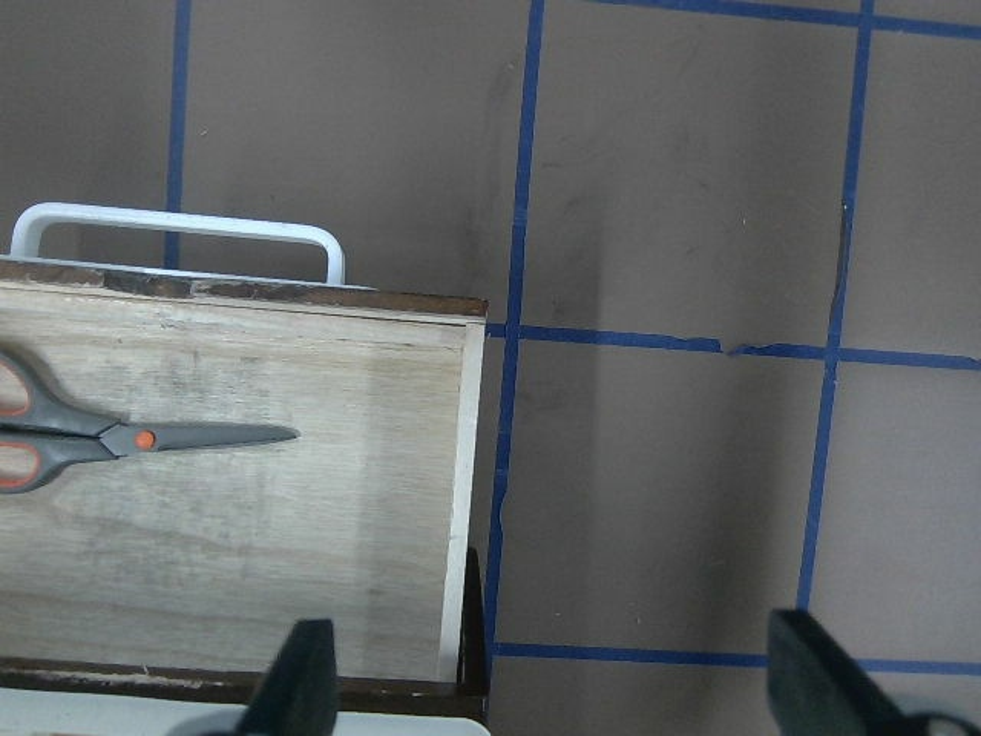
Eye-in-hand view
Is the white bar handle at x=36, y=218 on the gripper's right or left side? Left.
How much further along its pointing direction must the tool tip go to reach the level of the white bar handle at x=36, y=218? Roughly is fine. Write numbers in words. Eight inches.
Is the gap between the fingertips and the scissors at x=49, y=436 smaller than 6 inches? No.
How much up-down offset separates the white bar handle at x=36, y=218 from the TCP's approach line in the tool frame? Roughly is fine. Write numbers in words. Up by four inches.
